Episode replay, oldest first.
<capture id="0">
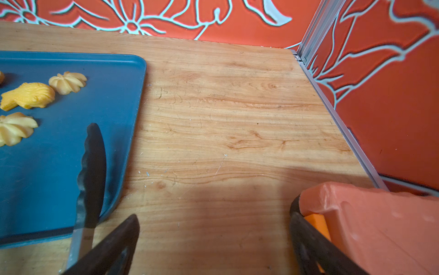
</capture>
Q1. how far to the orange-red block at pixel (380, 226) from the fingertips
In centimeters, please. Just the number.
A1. 12.2

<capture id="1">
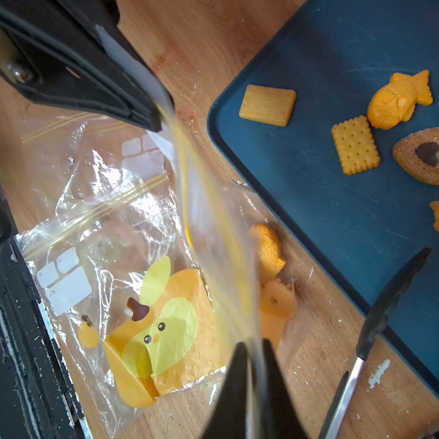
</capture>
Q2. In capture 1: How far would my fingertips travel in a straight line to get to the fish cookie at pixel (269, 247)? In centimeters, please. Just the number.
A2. 14.7

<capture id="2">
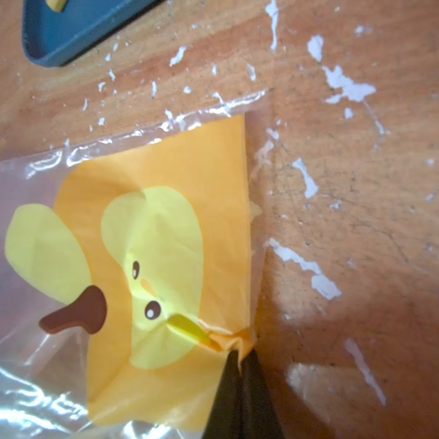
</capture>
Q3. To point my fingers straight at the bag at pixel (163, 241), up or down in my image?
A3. up

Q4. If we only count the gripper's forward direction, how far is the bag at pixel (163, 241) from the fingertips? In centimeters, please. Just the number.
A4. 3.3

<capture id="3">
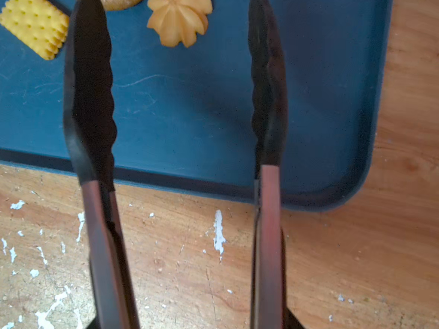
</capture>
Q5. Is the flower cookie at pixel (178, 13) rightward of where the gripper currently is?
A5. No

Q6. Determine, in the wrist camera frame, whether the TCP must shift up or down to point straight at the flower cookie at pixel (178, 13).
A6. up

